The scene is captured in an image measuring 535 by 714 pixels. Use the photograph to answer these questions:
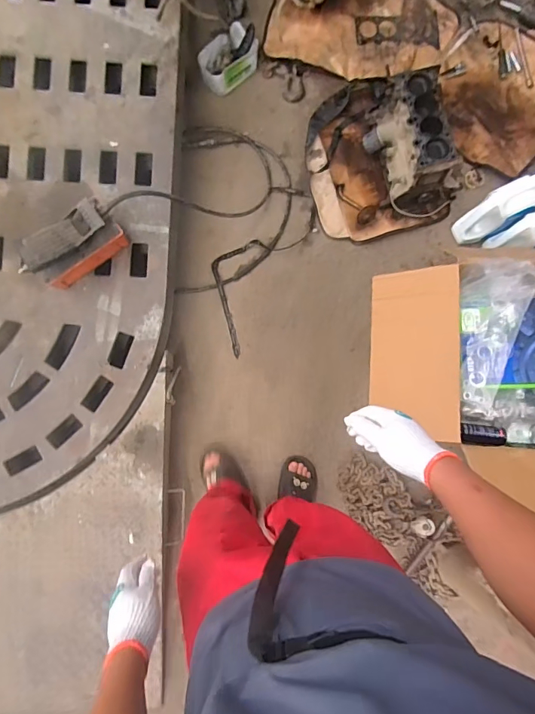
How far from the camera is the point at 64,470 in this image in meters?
1.242

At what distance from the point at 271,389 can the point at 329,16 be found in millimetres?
1446

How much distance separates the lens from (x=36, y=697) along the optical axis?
1275 millimetres

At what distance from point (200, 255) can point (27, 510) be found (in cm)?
93.7

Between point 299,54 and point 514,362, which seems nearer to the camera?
point 514,362

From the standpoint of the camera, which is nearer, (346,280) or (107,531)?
(107,531)

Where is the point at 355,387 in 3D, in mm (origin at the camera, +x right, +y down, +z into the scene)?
(304, 107, 1447)

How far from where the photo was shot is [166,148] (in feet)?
4.201

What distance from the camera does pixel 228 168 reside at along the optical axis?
4.958 feet

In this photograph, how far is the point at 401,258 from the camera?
149.9 centimetres

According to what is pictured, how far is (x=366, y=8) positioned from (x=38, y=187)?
1.460 metres

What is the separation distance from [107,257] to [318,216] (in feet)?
2.391

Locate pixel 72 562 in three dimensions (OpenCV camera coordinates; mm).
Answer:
(-581, 612, 1255)

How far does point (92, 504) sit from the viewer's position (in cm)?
124.0

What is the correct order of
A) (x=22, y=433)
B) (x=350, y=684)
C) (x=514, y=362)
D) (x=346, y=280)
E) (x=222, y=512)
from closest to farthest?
(x=350, y=684) < (x=222, y=512) < (x=514, y=362) < (x=22, y=433) < (x=346, y=280)

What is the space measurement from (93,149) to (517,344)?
1.339 meters

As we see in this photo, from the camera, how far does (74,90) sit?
1295 mm

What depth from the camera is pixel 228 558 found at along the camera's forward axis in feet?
2.202

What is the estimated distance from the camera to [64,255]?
1123 mm

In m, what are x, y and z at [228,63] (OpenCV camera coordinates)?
(-0.137, -1.041, 1.515)

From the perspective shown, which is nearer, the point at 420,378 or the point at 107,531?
the point at 420,378

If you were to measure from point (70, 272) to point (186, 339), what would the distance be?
0.410 metres

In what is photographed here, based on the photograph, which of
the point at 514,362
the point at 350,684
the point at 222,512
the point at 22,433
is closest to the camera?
the point at 350,684
